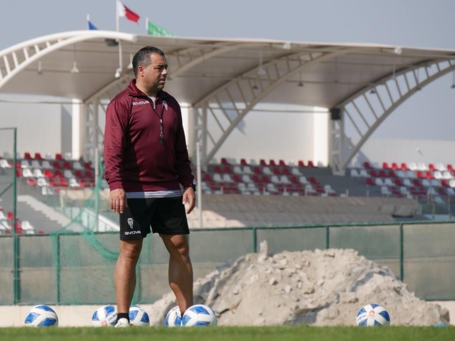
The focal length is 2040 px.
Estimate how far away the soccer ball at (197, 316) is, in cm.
1399.2
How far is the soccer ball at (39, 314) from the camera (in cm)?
1670.3
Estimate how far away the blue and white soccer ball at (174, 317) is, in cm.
1573.4
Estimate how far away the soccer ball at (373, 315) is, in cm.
1742.2
